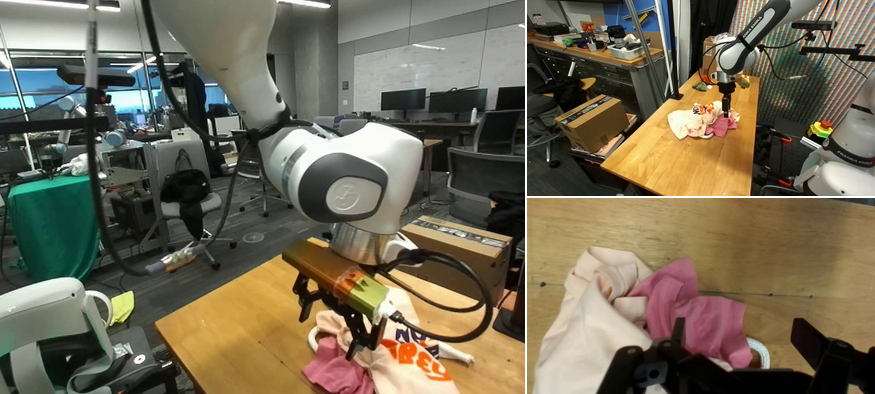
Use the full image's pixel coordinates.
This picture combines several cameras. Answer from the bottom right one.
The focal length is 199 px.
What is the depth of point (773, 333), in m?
0.301
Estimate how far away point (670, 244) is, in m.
0.250
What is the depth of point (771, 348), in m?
0.304
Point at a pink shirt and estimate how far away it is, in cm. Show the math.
Position in the image: (703, 320)
Edge pixels: (646, 278), (750, 364)
Size in pixels = sqrt((750 - 646)^2 + (364 - 278)^2) = 135 px
Actual size ≈ 18.4 cm
Depth = focal length * actual size / size in pixels = 199 * 18.4 / 135 = 27.1 cm
